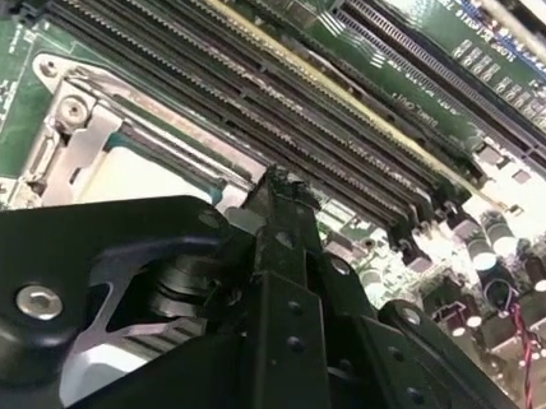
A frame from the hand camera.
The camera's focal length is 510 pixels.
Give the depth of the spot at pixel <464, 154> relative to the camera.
The spot at pixel <464, 154> sits about 169 mm away.
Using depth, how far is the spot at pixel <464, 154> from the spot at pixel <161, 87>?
About 99 mm.
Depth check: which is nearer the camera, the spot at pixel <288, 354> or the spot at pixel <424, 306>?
I'd say the spot at pixel <288, 354>.
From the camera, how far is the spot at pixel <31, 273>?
About 72 mm.
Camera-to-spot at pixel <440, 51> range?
That's 144 mm.
